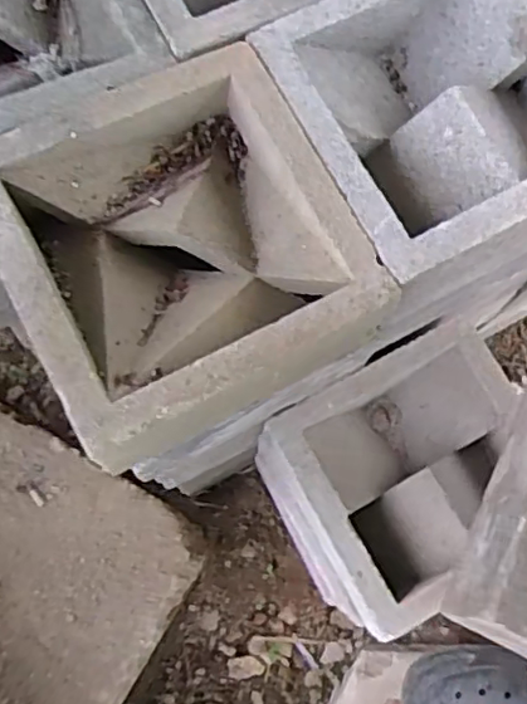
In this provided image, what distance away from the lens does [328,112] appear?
1.502ft

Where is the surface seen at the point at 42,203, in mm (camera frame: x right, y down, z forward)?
(-135, -92, 458)

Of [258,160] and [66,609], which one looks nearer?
[258,160]

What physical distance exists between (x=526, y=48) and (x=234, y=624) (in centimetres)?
73.3

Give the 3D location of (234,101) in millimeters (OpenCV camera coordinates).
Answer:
(-18, -161, 469)

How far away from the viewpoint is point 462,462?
62.6 cm

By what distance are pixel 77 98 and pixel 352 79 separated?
18.5 cm

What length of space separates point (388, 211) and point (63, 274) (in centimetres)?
20.5

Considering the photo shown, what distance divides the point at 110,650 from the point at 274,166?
1.998ft

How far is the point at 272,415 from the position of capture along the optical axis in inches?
23.65

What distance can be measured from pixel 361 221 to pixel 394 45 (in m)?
0.170

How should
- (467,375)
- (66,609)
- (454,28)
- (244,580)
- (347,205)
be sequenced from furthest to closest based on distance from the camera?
1. (244,580)
2. (66,609)
3. (467,375)
4. (454,28)
5. (347,205)

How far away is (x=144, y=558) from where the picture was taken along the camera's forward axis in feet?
2.839

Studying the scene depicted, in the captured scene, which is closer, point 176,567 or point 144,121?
point 144,121

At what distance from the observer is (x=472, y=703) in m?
0.793

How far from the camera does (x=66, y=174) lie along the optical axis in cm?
45.8

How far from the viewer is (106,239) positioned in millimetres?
465

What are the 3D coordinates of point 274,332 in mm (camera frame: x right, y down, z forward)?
(7, -11, 418)

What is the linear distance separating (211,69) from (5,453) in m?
0.579

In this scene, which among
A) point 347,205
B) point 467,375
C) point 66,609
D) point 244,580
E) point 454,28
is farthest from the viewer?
point 244,580

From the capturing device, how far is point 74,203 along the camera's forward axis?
18.14 inches

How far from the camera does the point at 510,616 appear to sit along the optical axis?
349mm

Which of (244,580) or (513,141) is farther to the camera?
(244,580)
